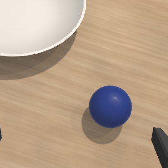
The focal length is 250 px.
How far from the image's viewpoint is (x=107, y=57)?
1.014ft

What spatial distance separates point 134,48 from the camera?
0.32 metres

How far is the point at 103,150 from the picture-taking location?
0.26 metres

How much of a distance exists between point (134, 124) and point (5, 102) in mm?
140

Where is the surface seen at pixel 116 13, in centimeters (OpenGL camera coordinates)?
(4.3, 9.5, -34.3)

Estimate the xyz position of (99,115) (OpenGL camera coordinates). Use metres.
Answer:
(0.014, -0.030, -0.240)

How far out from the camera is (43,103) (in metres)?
0.27

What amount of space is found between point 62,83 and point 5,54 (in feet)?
0.23

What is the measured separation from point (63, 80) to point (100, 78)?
43mm

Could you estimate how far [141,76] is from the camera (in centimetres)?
30.4

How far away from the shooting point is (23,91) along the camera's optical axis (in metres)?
0.27

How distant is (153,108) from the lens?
0.29m

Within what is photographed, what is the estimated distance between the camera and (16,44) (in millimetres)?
292

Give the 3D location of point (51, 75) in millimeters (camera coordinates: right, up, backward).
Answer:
(-37, 10, -287)

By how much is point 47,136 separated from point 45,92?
49 millimetres

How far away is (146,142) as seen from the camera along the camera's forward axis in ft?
0.88
